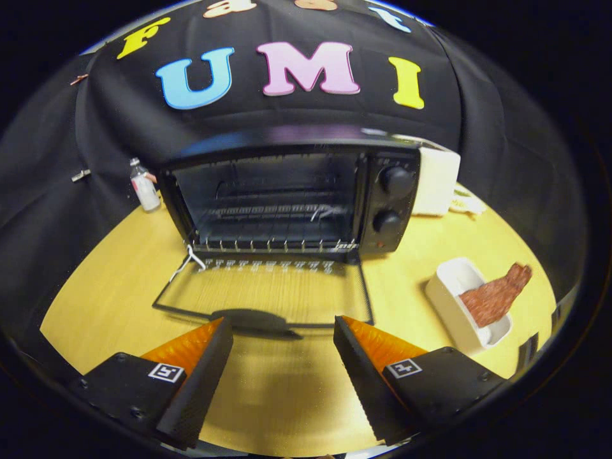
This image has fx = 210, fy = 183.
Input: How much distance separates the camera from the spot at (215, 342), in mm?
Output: About 97mm.
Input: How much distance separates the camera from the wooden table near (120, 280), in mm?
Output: About 260mm.
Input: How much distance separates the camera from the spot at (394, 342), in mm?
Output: About 96mm.
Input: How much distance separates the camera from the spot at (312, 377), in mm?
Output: About 158mm.
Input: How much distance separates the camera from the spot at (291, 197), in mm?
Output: About 363mm.
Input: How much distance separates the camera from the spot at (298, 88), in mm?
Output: About 581mm.
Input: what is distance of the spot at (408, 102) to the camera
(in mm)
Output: About 624mm.
